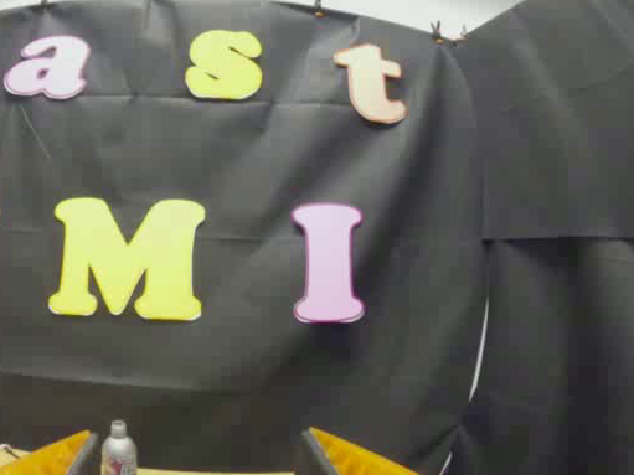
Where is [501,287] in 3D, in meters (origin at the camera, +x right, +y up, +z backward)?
(0.488, -0.122, -0.954)

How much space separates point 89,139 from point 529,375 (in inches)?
48.55

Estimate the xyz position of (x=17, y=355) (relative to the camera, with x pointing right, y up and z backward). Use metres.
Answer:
(-0.654, -0.293, -0.674)

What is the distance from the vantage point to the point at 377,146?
3.434 feet

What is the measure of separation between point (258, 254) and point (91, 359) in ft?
1.520

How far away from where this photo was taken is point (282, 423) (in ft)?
2.747

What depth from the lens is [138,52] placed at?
3.039 feet

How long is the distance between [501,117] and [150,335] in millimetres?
1163

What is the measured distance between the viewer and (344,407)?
34.90 inches

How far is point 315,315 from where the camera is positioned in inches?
35.14

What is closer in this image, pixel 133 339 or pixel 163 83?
pixel 133 339

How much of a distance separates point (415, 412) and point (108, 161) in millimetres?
1035

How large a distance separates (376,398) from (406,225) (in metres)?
0.488

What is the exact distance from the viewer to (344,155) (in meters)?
1.022

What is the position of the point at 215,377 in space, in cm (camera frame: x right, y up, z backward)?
(-21.2, -34.9, -81.0)

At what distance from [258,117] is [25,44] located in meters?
0.750

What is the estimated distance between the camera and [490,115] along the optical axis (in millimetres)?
1091

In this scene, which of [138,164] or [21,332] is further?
[138,164]

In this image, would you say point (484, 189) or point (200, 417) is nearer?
point (200, 417)

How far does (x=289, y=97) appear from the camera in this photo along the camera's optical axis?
3.386ft

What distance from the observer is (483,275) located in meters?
1.026
